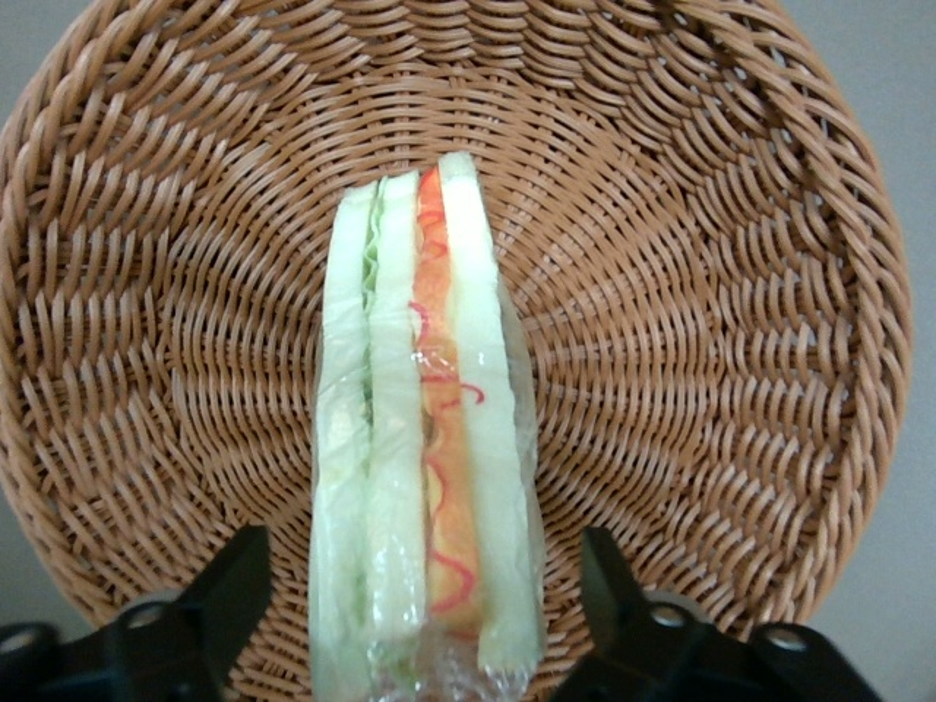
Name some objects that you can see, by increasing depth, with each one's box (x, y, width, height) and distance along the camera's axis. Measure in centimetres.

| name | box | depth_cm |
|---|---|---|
| wrapped sandwich | [309, 154, 235, 548] | 11.6 |
| brown wicker basket | [0, 0, 910, 701] | 20.5 |

